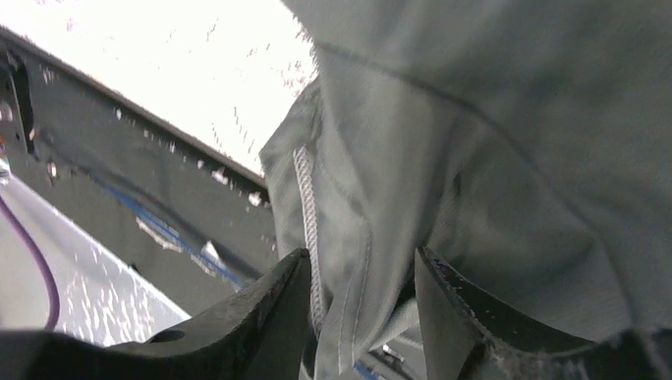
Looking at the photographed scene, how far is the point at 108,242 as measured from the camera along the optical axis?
13.04 inches

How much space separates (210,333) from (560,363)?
57 millimetres

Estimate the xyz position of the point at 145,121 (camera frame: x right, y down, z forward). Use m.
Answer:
(-0.110, -0.040, 0.256)

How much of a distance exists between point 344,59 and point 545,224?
8.7 centimetres

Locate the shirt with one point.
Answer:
(337,258)

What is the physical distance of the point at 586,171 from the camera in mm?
127

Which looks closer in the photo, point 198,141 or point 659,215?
point 659,215

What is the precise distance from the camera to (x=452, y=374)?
3.25 inches

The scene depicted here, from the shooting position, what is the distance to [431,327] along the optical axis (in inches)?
4.26

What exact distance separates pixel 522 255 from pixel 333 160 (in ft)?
0.26

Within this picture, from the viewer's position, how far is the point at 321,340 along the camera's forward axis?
7.33 inches

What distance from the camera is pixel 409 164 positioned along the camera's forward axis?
14.8 centimetres

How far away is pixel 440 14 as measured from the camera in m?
0.13

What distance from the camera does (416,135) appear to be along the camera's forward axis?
0.14m

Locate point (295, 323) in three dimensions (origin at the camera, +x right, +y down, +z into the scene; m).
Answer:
(-0.011, 0.037, 0.116)

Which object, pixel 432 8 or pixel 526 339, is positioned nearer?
pixel 526 339

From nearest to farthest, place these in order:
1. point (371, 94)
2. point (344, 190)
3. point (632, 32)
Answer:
point (632, 32), point (371, 94), point (344, 190)

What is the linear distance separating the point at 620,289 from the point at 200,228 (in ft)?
0.71
